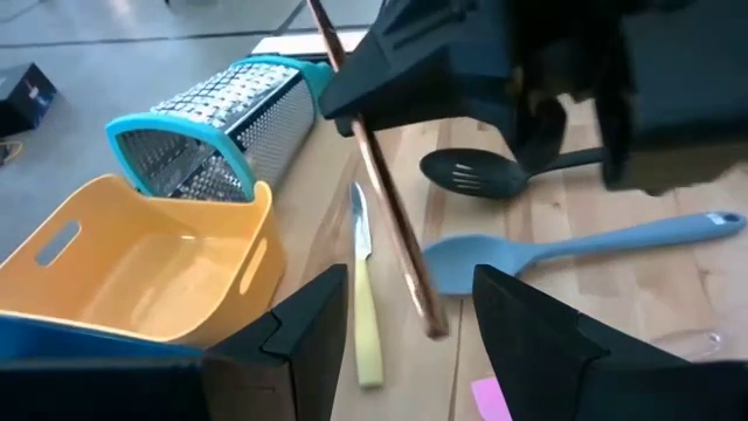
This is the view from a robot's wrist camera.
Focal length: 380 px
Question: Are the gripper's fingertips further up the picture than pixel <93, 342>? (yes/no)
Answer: yes

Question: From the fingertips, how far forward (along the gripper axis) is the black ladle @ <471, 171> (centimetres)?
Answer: 26.1 cm

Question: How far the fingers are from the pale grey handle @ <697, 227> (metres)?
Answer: 0.316 m

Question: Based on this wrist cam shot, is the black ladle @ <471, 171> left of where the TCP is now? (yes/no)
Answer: no

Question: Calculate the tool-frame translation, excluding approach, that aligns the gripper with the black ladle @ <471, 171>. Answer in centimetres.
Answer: 8.0 cm to the right and 3.0 cm down

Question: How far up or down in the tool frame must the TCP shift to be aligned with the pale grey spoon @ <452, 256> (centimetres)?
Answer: 8.5 cm down

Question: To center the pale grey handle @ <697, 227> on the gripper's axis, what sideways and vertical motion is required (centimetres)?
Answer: 24.8 cm to the right and 5.8 cm down

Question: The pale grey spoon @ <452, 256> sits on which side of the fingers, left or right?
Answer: right

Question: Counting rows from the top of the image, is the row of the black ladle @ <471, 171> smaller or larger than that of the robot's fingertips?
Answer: smaller

